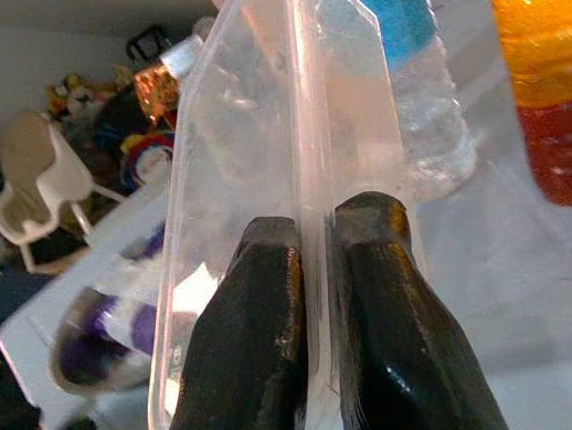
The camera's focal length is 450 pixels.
### Depth of pixel (457, 147) minus depth of pixel (305, 105)? Round it. Answer in a sentence.
It's 13 cm farther away.

### Distance of pixel (347, 250) from the lens? Round it. Tell me briefly.
7 cm, roughly.

### Give me the depth of pixel (321, 85). Round it. Tell me briefly.
10 cm, roughly.

### So how far away from us is pixel (126, 328) in this picture? Round it. Answer in a sentence.
It's 28 cm away.

### For this image, determine the depth of pixel (494, 176). Round it. Tell me briefly.
Depth: 25 cm.

### Work out how far pixel (461, 143) is from the camera's viewpoint. Round it. Tell me briefly.
Looks like 23 cm.

